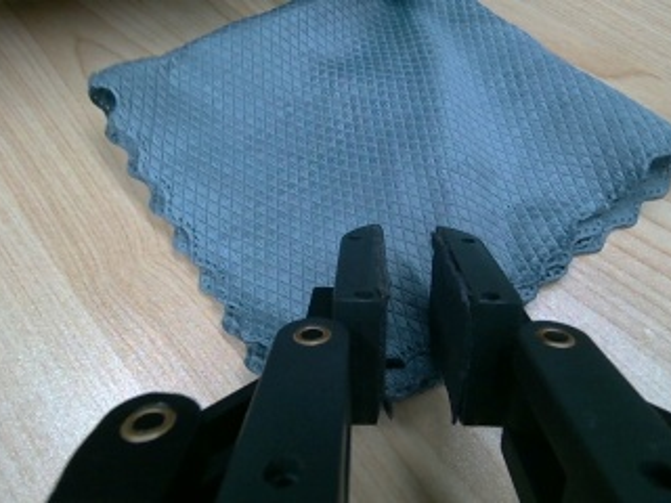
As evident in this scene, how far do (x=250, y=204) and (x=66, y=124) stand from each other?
0.08 meters

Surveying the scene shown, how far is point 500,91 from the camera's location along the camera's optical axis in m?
0.13

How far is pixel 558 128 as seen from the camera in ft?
0.38

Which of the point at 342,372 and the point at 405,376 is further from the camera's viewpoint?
the point at 405,376

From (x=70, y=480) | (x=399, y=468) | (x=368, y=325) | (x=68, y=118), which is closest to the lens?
(x=70, y=480)

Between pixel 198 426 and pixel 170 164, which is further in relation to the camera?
pixel 170 164

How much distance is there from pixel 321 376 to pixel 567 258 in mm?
72

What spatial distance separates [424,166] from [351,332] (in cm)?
5.7

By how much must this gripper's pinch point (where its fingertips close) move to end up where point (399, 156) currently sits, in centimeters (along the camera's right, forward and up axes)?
(-0.1, 0.7, 3.1)

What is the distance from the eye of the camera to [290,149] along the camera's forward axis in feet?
0.41

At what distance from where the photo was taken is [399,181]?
0.372 feet

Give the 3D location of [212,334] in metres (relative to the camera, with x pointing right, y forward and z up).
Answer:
(-0.029, 0.112, -0.020)

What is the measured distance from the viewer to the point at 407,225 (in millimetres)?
106

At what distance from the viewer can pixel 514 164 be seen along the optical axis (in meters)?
0.11

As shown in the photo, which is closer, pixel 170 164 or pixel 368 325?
pixel 368 325

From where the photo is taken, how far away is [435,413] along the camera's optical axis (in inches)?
3.95

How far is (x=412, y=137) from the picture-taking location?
12.1cm

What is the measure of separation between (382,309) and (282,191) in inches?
2.19

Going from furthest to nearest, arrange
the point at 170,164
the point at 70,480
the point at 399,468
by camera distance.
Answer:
the point at 170,164, the point at 399,468, the point at 70,480

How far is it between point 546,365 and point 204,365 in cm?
7.9

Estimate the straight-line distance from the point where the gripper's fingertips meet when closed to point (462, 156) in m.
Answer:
0.03

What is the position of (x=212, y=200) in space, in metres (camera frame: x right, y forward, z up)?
(-0.030, 0.117, 0.013)

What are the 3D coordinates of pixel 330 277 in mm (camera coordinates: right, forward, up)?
(-1, 102, -6)

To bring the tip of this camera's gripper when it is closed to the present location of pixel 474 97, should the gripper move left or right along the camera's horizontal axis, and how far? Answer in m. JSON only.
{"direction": "right", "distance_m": 0.023}

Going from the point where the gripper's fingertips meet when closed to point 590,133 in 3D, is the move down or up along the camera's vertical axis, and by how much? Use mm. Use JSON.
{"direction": "up", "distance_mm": 36}

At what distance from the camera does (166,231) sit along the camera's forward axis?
0.394 feet
